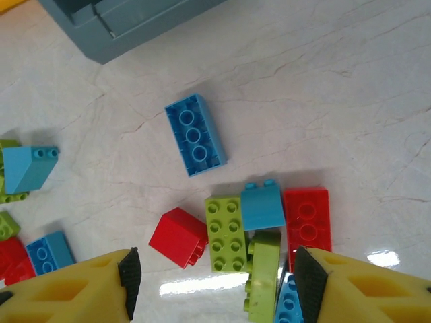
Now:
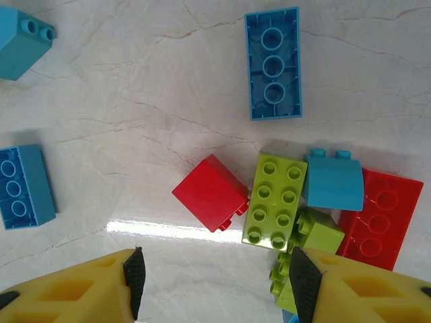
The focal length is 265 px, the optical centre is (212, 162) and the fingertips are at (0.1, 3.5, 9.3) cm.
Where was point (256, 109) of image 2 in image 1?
[192, 167]
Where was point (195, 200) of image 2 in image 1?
[165, 245]
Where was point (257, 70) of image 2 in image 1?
[184, 141]
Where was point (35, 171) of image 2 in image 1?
[61, 250]
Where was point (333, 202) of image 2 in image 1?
[262, 223]
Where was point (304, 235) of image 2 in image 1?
[251, 255]
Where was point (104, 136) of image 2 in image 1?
[102, 213]
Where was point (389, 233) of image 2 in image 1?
[319, 238]
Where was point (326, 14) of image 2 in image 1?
[226, 86]
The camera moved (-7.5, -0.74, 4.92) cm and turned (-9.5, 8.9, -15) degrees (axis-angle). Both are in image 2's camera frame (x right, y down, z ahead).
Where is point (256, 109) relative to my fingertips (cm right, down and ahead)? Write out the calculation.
Match in image 1: (192, 167)
Lens distortion: small
Without the rotation = (192, 167) rotated by (9.5, -8.9, 15) degrees = (155, 112)
Shift in x = 155 − 256 = -101 px
Pixels from centre = 155 − 212 = -57 px
Depth = (focal length × move right − pixels from centre × move ahead) ÷ shift = (265 × (-7.5) − (-57) × 4.92) ÷ (-101) = (-1987.5 − (-280.44)) ÷ (-101) = -1707.06 ÷ (-101) = 16.9 cm
Right of the camera = (x − centre x) × depth ÷ focal length = (256 − 212) × 16.9 ÷ 265 = 2.8 cm
Down from the camera = (y − centre y) × depth ÷ focal length = (109 − 162) × 16.9 ÷ 265 = -3.4 cm
Offset = (right, down, depth) − fingertips = (2.8, -3.4, 16.9) − (0.1, 3.5, 9.3) = (2.7, -6.9, 7.6) cm
If I closed now, would that point be between the fingertips? no
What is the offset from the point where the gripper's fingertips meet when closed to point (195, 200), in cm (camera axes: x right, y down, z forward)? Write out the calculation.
Match in image 1: (165, 245)
Lens distortion: small
Without the rotation = (165, 245) rotated by (9.5, -8.9, 15) degrees = (109, 181)
Shift in x = 109 − 195 = -86 px
Pixels from centre = 109 − 212 = -103 px
Depth = (focal length × move right − pixels from centre × move ahead) ÷ shift = (265 × (-7.5) − (-103) × 4.92) ÷ (-86) = (-1987.5 − (-506.76)) ÷ (-86) = -1480.74 ÷ (-86) = 17.2 cm
Right of the camera = (x − centre x) × depth ÷ focal length = (195 − 212) × 17.2 ÷ 265 = -1.1 cm
Down from the camera = (y − centre y) × depth ÷ focal length = (200 − 162) × 17.2 ÷ 265 = 2.5 cm
Offset = (right, down, depth) − fingertips = (-1.1, 2.5, 17.2) − (0.1, 3.5, 9.3) = (-1.2, -1.0, 7.9) cm
If I closed now, would that point be between the fingertips? no
